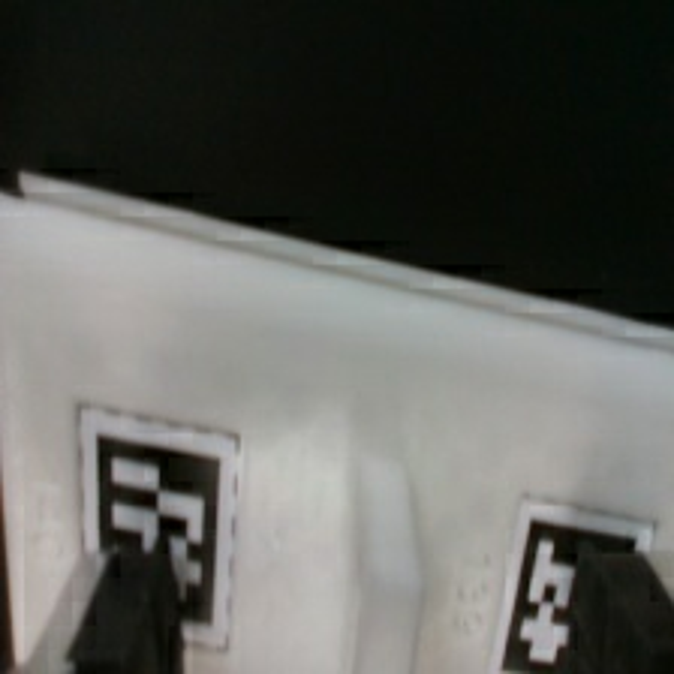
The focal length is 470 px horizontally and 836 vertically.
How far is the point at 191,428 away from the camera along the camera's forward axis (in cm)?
7.8

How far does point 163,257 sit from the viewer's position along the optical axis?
0.240ft

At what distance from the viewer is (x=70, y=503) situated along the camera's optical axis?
81 mm

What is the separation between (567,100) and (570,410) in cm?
2.9

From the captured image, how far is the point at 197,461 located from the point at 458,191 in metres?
0.052

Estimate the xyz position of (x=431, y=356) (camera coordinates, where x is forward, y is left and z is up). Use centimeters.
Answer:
(7.7, -1.5, -0.2)

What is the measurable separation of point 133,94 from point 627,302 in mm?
90

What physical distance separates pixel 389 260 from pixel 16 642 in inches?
3.07

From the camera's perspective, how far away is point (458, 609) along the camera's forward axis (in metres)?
0.087

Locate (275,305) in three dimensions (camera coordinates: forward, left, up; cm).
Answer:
(7.5, 1.1, 0.2)

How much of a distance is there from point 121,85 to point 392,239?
0.156 ft

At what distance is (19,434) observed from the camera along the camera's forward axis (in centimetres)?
7.7

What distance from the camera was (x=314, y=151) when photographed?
0.081 meters

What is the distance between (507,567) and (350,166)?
1.93 inches

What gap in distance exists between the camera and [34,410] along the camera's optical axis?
0.252ft

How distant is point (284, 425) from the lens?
0.079m

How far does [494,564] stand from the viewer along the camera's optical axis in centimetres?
8.6

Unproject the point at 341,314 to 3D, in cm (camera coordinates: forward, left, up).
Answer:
(7.6, 0.0, 0.2)
